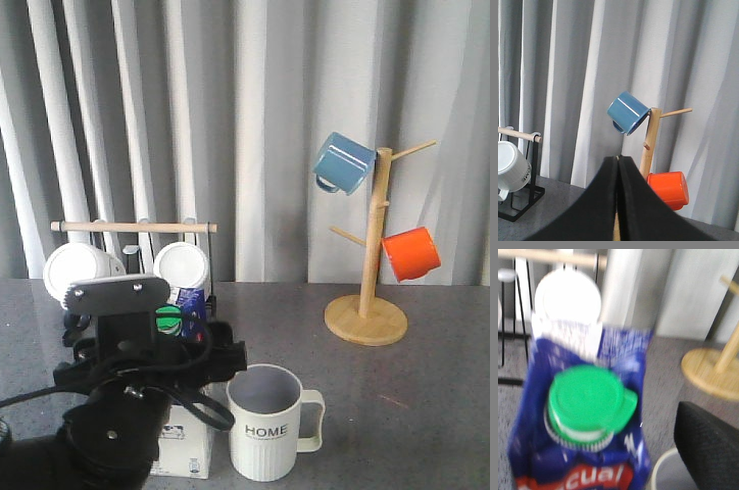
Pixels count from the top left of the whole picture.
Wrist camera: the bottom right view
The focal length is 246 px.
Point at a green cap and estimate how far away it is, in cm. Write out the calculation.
Location: (589, 404)
Opposite edges: (569, 447), (606, 369)
Size in the image = sqrt((606 - 569)**2 + (447 - 369)**2) = 86 px
True size ~ 3.6 cm
Distance from the camera = focal length * true size / size in the image = 246 * 3.6 / 86 = 10.3 cm
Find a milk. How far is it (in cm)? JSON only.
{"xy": [586, 414], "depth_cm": 9.5}
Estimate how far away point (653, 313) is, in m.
0.515
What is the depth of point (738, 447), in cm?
6.7
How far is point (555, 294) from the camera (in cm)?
27.4
